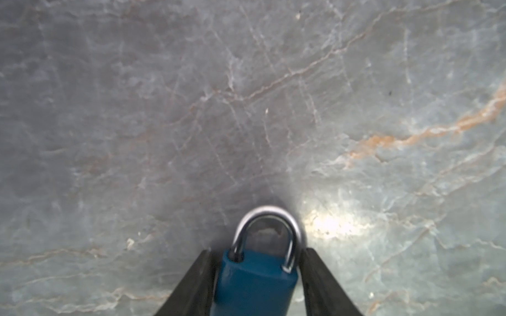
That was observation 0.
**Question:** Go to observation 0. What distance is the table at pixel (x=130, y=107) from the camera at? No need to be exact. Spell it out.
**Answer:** three inches

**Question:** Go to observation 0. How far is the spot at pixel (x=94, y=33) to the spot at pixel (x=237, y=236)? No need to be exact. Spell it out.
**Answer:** four inches

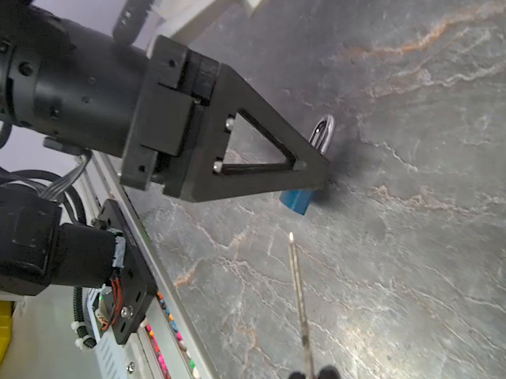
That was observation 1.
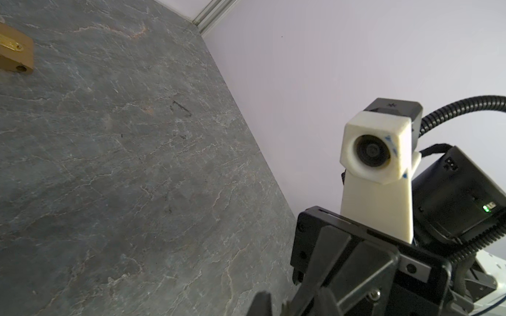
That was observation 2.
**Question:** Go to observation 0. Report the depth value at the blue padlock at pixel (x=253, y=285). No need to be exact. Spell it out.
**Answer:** three inches

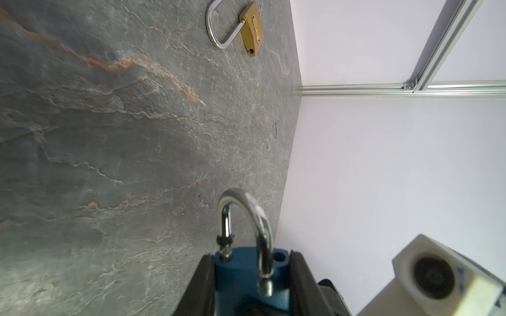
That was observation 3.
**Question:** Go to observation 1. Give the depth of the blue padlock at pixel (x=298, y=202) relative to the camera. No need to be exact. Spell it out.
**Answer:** nine inches

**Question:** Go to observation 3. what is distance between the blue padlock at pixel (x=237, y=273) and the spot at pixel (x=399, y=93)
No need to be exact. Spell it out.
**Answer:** thirty-three inches

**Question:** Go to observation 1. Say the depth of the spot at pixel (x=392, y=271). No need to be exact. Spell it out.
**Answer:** seven inches

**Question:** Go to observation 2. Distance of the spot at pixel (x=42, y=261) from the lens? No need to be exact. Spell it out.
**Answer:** nine inches

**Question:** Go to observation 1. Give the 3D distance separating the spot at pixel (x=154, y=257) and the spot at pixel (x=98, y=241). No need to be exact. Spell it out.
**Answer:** three inches

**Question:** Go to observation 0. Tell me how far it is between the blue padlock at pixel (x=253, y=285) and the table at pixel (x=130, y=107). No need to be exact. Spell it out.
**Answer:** four inches

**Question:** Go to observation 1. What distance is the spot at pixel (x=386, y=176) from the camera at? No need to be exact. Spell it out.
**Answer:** eight inches

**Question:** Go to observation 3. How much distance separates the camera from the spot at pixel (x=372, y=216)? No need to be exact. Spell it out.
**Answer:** twenty-five inches

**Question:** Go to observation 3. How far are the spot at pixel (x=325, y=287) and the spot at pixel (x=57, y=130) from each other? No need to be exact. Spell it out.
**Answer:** eight inches

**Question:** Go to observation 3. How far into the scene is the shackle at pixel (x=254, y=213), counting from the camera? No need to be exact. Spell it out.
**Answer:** three inches

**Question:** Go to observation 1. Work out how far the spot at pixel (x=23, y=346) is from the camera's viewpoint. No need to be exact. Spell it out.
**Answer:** twenty-five inches

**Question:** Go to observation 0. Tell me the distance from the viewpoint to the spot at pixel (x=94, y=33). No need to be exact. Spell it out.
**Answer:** three inches

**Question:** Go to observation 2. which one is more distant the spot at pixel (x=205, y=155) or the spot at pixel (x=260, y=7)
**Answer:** the spot at pixel (x=260, y=7)

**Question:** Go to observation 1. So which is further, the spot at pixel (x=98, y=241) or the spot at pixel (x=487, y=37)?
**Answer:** the spot at pixel (x=98, y=241)

